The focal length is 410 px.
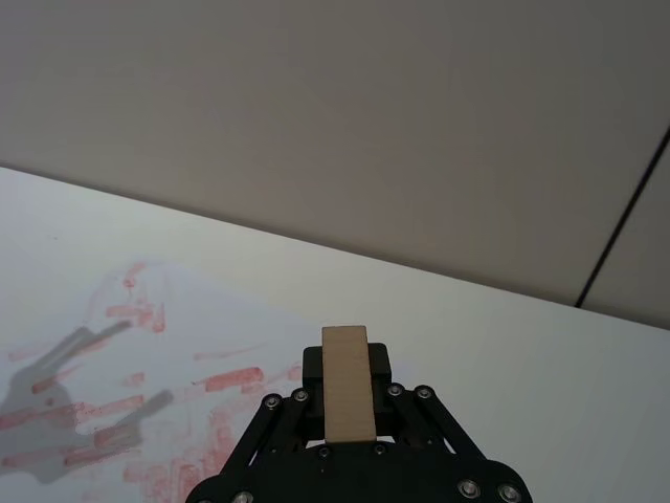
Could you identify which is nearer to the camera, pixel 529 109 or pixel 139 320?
pixel 529 109

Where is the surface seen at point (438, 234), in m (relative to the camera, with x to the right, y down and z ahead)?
(0.090, -0.016, 0.360)

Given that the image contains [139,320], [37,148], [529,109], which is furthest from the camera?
[37,148]

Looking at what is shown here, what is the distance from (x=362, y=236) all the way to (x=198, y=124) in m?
0.191

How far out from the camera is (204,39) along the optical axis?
0.334 meters

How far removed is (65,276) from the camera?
1.284 ft

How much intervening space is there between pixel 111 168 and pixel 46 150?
9.8 cm

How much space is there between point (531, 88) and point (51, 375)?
16.03 inches

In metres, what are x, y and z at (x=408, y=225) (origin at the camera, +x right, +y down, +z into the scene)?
(0.066, -0.023, 0.367)

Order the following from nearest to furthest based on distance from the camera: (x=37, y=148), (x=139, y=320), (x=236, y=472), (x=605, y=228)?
(x=236, y=472)
(x=605, y=228)
(x=139, y=320)
(x=37, y=148)

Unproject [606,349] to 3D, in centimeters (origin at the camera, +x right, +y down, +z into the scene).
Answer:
(20.7, 7.4, 31.1)

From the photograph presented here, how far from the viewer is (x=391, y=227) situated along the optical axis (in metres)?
0.377

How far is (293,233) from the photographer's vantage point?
0.433 metres

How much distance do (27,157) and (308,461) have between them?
598 millimetres

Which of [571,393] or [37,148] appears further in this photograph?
[37,148]

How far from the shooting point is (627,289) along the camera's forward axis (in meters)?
0.318

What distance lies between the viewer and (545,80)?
0.254m

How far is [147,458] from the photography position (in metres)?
0.274

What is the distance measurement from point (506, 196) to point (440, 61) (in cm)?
11.1

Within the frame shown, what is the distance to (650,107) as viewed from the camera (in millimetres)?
240

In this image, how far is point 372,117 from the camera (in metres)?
0.318

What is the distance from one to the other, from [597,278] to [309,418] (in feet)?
0.924

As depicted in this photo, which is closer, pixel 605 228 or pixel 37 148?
pixel 605 228
